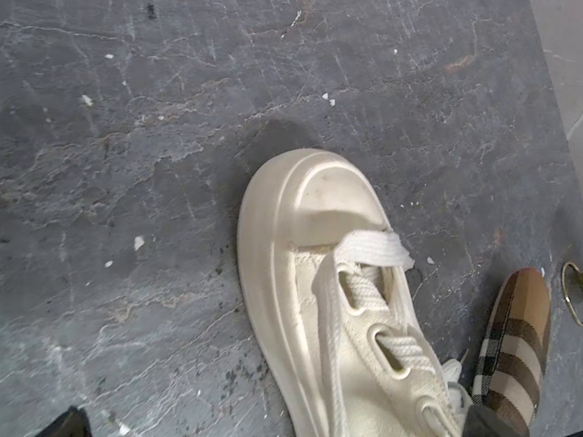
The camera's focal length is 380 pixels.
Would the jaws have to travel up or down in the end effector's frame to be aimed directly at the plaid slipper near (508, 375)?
It's down in the gripper's frame.
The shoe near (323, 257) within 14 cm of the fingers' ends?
yes
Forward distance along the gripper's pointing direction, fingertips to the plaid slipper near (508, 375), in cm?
Around 14.6 cm forward.
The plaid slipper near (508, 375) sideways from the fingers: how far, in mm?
Estimate: 178 mm to the right.
